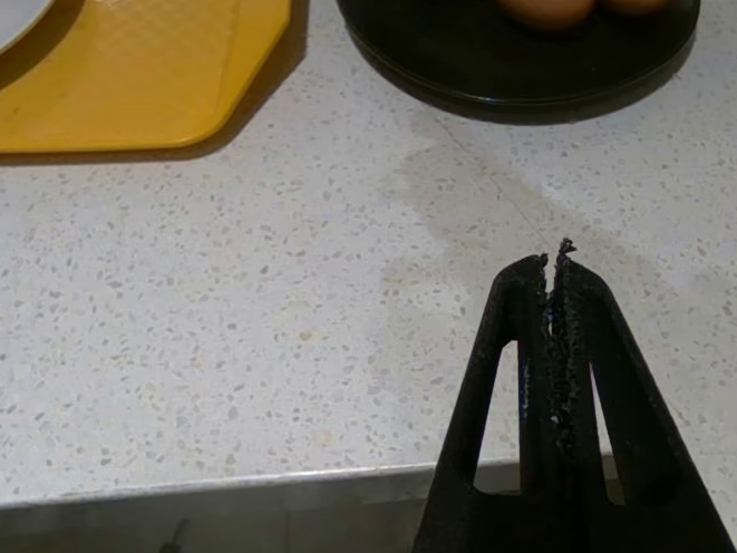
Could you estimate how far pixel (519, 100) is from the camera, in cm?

roughly 36.3 centimetres

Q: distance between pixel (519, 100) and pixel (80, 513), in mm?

roughly 268 millimetres

